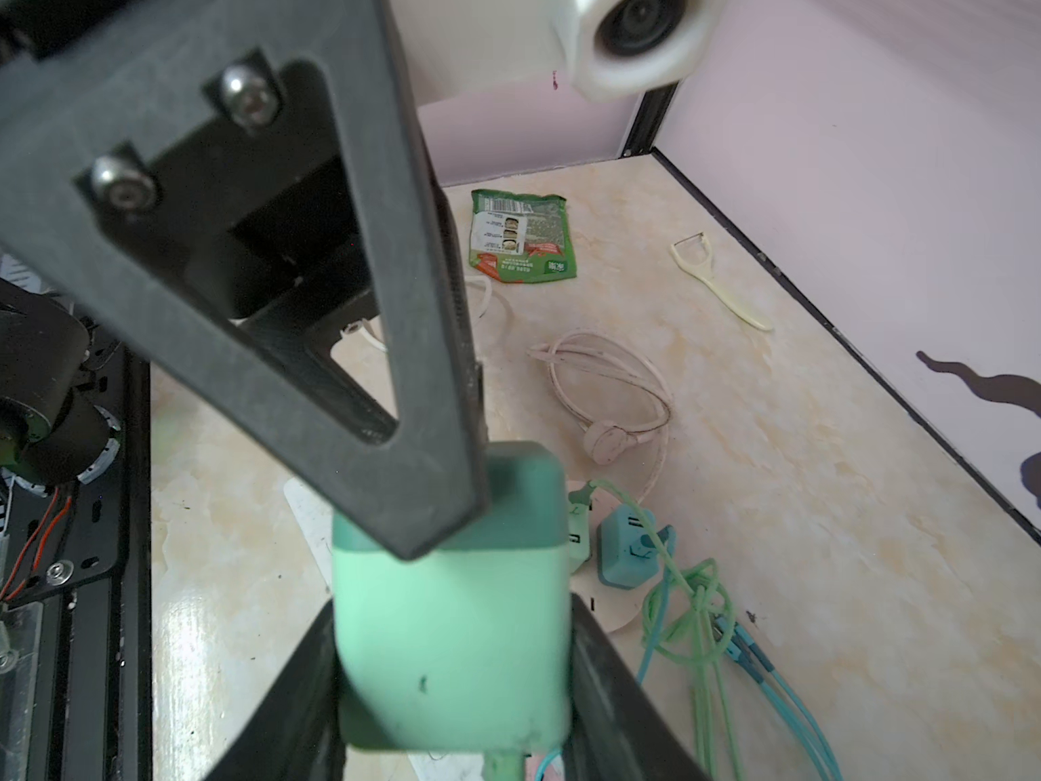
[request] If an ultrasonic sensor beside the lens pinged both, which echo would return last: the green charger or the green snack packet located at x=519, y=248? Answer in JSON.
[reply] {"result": "the green snack packet"}
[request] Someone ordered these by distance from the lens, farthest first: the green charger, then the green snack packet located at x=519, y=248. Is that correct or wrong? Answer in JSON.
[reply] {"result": "wrong"}
